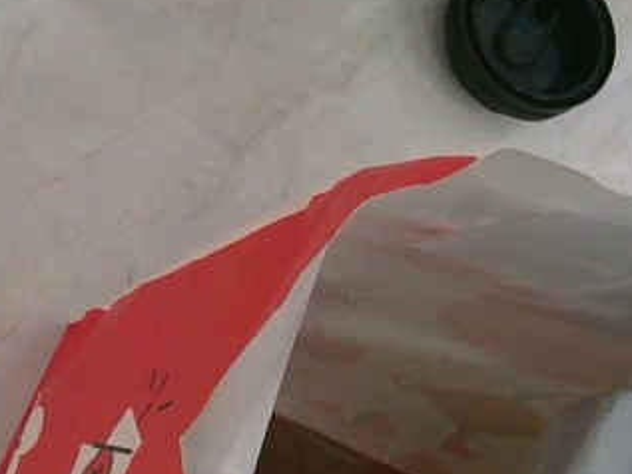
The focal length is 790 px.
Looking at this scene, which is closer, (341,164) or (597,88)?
(341,164)

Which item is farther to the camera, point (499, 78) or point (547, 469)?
point (499, 78)

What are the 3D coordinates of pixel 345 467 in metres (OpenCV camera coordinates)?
(0.011, 0.093, 0.321)

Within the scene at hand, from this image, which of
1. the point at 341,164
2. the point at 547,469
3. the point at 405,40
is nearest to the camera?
the point at 547,469

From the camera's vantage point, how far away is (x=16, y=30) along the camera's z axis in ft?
1.084

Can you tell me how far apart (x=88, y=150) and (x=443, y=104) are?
0.198 metres

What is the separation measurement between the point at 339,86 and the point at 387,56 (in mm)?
36

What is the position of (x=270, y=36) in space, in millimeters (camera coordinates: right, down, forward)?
(-24, -100, 393)

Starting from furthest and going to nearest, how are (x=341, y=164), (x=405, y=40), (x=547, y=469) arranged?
(x=405, y=40) → (x=341, y=164) → (x=547, y=469)

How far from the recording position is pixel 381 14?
0.429 metres

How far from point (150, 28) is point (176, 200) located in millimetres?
83

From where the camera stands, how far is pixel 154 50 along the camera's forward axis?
1.185ft

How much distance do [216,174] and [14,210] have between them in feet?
0.313

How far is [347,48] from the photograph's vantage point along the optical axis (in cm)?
41.5

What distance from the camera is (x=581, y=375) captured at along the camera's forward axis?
23.1cm

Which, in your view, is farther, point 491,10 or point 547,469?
point 491,10

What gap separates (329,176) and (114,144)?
4.34 inches

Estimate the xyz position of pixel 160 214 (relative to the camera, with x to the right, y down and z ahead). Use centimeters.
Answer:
(-7.1, -1.0, 34.9)

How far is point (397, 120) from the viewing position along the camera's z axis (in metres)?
0.422

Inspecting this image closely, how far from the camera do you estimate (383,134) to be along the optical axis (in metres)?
0.416

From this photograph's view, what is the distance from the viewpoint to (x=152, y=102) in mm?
356

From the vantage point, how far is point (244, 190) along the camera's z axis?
37.2cm

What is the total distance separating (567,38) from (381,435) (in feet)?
0.855
